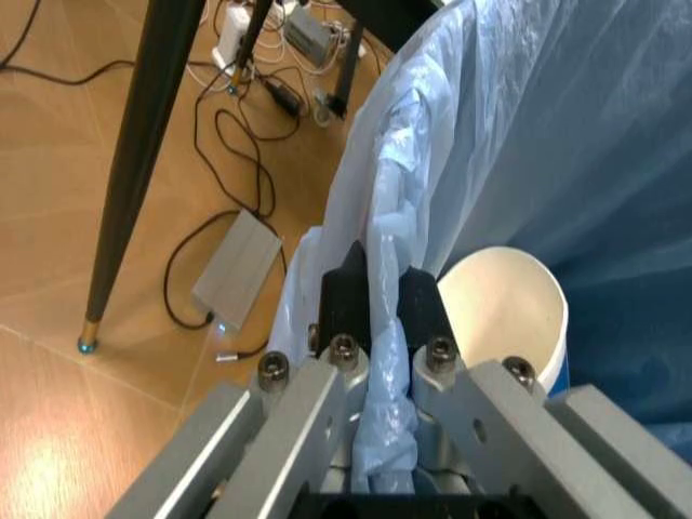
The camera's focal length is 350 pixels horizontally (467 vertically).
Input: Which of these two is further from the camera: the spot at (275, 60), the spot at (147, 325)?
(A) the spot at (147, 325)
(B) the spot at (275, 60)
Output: B
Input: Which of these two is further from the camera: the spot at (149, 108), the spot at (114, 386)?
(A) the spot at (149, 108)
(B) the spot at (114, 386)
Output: B
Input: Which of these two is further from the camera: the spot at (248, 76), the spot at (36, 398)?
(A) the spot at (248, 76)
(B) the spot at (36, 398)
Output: A
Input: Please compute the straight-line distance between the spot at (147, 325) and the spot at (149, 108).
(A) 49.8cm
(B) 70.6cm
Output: A
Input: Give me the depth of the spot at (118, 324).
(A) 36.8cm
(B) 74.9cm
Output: B
